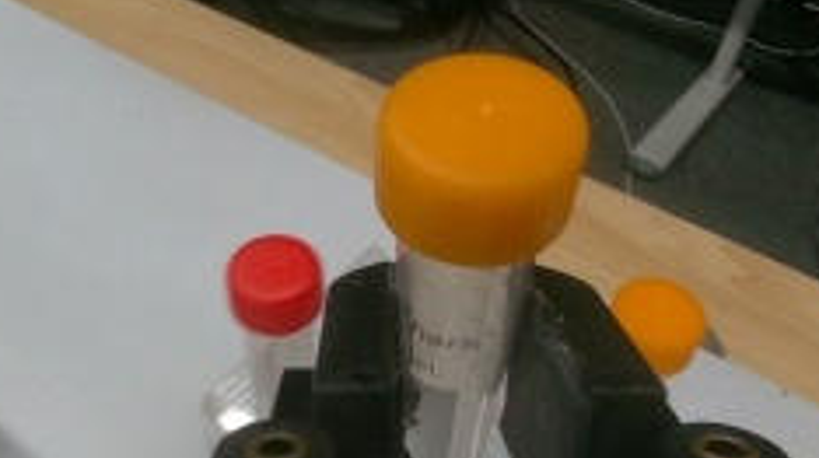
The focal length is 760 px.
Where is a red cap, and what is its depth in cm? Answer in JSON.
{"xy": [274, 288], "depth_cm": 15.8}
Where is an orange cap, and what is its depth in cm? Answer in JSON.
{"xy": [481, 148], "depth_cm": 5.9}
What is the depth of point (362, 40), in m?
1.636
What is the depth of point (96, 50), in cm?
44.3
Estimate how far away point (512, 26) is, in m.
1.736
